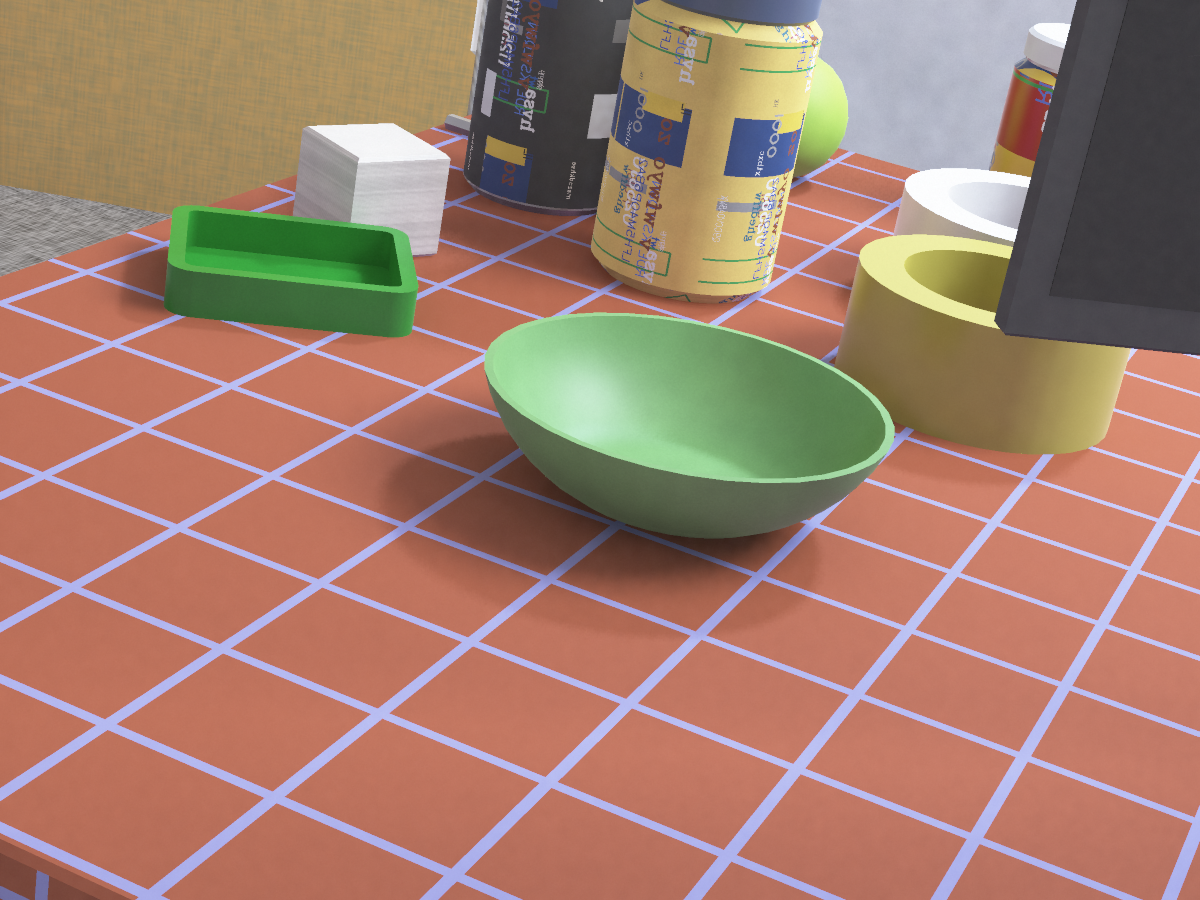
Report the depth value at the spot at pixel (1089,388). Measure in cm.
Depth: 80.5cm.
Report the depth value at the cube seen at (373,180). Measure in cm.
Depth: 86.4cm.
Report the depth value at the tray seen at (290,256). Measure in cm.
Depth: 86.0cm.
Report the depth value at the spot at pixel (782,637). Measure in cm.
Depth: 63.7cm.
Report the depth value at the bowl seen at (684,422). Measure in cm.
Depth: 75.4cm.
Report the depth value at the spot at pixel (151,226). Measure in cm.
Depth: 87.5cm.
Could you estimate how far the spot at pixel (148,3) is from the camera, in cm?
I'd estimate 346.2cm.
